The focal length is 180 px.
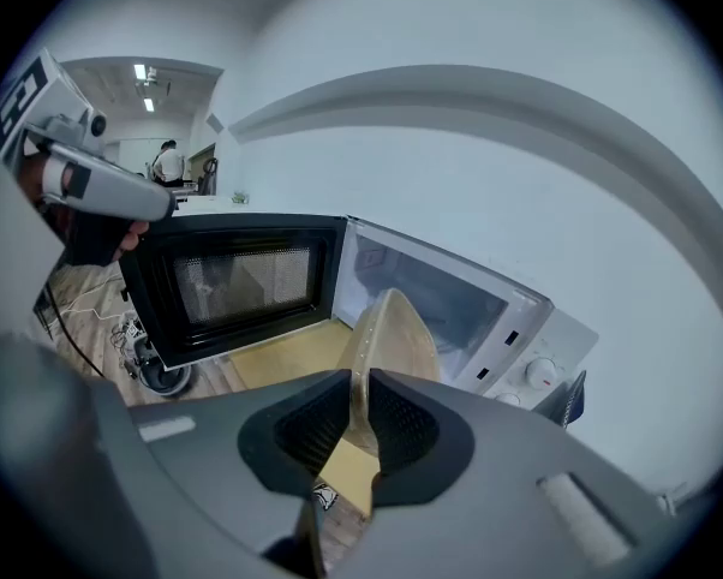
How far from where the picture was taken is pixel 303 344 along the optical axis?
0.37 m

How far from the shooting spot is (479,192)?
1.569ft

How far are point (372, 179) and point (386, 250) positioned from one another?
38.2 cm

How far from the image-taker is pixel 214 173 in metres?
1.54

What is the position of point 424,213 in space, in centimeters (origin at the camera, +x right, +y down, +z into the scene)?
(22.8, -27.5, 60.4)

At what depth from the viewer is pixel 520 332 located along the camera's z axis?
201 mm

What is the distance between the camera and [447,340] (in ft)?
1.25

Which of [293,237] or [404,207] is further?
[404,207]

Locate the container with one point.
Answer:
[393,330]

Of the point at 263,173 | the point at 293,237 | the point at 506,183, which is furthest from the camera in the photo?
the point at 263,173

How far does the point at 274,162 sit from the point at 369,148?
2.891 feet

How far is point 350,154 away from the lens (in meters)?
0.73

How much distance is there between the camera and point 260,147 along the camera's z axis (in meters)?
1.22

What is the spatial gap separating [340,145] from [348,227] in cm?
73.3

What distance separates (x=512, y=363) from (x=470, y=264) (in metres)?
0.15

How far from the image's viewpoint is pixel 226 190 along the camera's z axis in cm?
161.6

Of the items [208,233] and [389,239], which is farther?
[389,239]

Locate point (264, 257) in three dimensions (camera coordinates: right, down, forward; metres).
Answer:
(-0.153, -0.050, 0.264)
